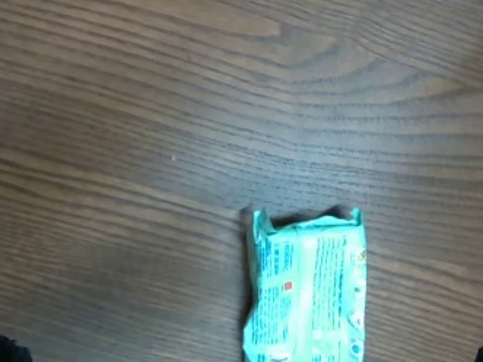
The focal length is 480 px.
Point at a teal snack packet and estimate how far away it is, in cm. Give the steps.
Location: (305, 326)
Edges: (253, 308), (364, 308)
Apparent size = 364 − 253 = 111 px
True size ≈ 6.7 cm
Depth = focal length × true size ÷ apparent size = 480 × 6.7 ÷ 111 = 29.0 cm
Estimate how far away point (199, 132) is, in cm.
29.7
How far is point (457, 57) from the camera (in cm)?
31.9
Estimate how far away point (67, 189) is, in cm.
28.8
